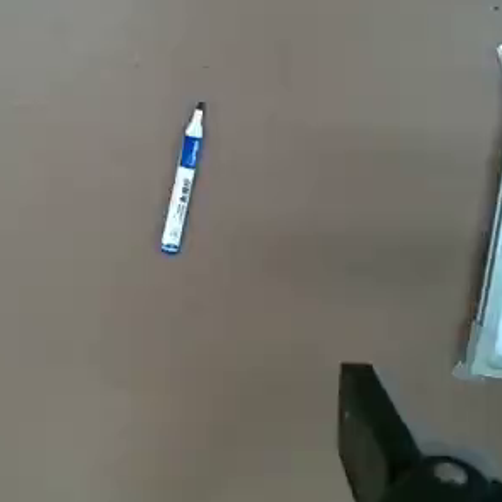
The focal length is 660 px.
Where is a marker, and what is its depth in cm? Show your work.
Position in the image: (191, 140)
Edges: (168, 253), (200, 103)
Apparent size = sqrt((200 - 168)**2 + (253 - 103)**2) = 153 px
Physical size ~ 13.4 cm
Distance = focal length * physical size / apparent size = 660 * 13.4 / 153 = 57.8 cm
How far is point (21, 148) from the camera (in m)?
0.59
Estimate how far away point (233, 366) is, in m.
0.61
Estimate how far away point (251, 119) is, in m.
0.58
